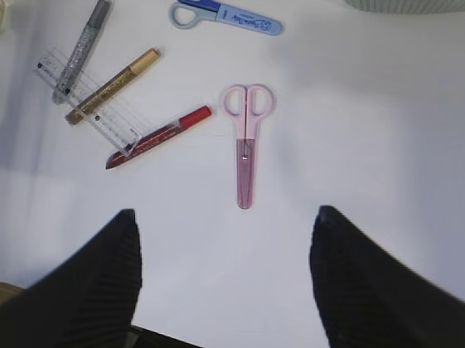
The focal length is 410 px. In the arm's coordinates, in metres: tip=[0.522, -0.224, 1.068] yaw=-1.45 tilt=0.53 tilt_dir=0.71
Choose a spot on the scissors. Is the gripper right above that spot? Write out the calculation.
Scissors: at (207, 10)
Where the gripper would land: (309, 162)
Error right in the image: about -0.105 m
Error up in the image: about 0.158 m
Image right, in the arm's axes = (cos(yaw), sin(yaw)) = (cos(-1.45), sin(-1.45)) = (0.121, -0.993)
Image up, in the arm's axes = (-sin(yaw), cos(yaw)) = (0.993, 0.121)
Move = error right * image right + error up * image up = -0.105 * (0.121, -0.993) + 0.158 * (0.993, 0.121) = (0.144, 0.123) m
New position = tip + move = (0.522, -0.224) + (0.144, 0.123) = (0.666, -0.101) m
Distance to move = sqrt(0.144^2 + 0.123^2) = 0.189 m
Lined up (within 0.02 m)? 0.189 >= 0.02, so no
